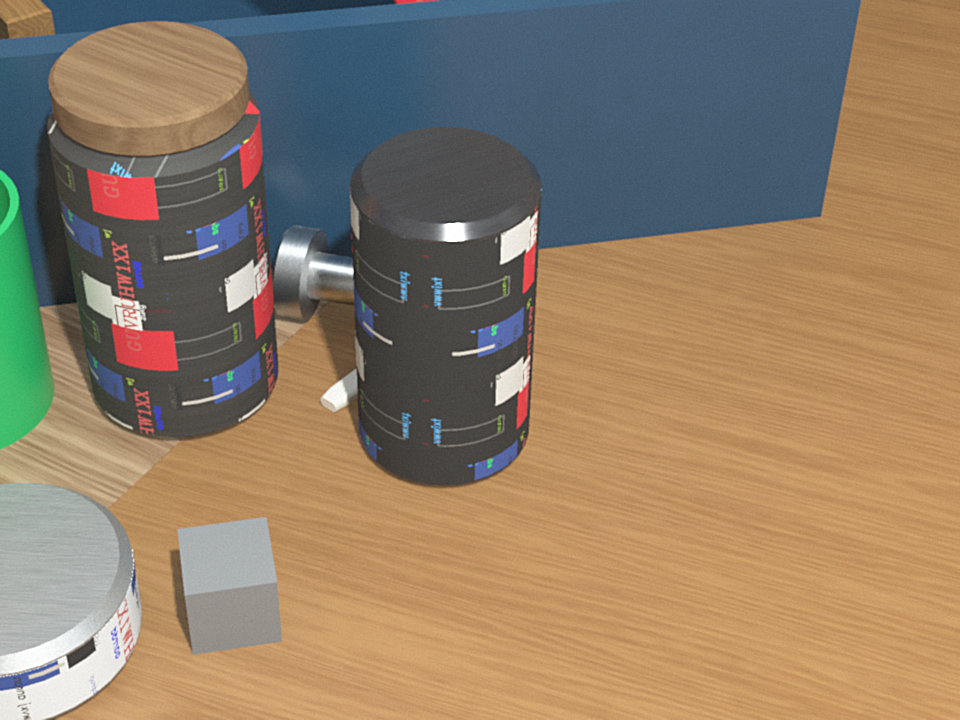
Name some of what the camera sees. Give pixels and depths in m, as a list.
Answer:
- cube (230,585): 0.566 m
- can (444,302): 0.582 m

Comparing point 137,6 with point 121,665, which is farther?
point 137,6

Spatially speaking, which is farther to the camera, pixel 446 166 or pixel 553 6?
pixel 553 6

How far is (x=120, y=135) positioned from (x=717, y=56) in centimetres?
26.5

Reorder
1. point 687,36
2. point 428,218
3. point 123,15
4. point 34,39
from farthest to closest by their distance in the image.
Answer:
point 123,15, point 687,36, point 34,39, point 428,218

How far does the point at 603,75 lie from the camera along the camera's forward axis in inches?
27.72

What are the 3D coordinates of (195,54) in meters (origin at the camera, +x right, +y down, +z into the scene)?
(-0.099, -0.106, 0.597)

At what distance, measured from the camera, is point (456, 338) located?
593 mm

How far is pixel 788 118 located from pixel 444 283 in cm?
23.1

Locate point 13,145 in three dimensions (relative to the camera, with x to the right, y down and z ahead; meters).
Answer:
(-0.181, -0.083, 0.667)

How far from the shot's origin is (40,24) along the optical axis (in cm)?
85.6

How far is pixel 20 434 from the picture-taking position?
0.66m

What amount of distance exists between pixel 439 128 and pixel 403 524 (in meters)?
0.14

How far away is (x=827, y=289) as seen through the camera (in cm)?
74.0

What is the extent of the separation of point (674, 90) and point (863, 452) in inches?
6.74

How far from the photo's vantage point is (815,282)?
29.26 inches

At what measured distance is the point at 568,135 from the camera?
72.0cm

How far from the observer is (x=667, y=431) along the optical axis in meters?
0.67
